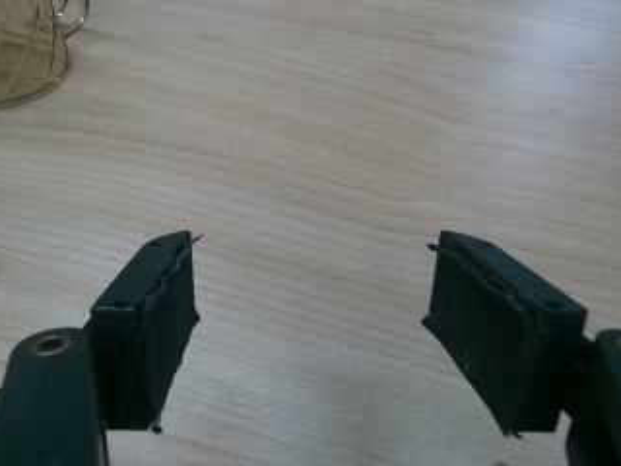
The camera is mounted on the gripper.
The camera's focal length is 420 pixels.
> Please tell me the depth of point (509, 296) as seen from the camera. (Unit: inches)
about 3.0 in
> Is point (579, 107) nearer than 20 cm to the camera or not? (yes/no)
no
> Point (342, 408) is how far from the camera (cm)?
about 13.5 cm
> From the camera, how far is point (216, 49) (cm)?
about 25.4 cm
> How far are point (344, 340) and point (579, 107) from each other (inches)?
about 7.8 in
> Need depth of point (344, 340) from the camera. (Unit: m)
about 0.148 m
